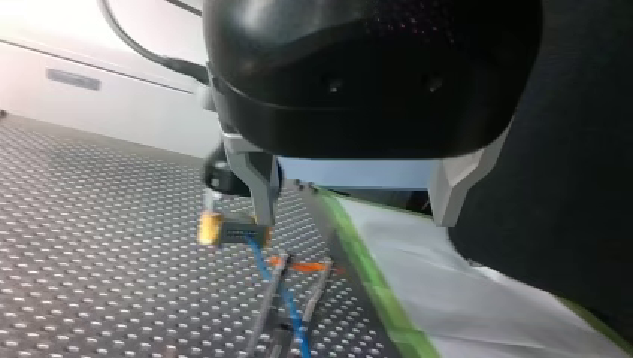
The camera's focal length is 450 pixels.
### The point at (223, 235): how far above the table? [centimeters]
It's 7.9 cm up.

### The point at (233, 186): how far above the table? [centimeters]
It's 12.8 cm up.

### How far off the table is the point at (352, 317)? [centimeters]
Its height is 0.0 cm.

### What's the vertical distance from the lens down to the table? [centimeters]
It's 26.5 cm up.

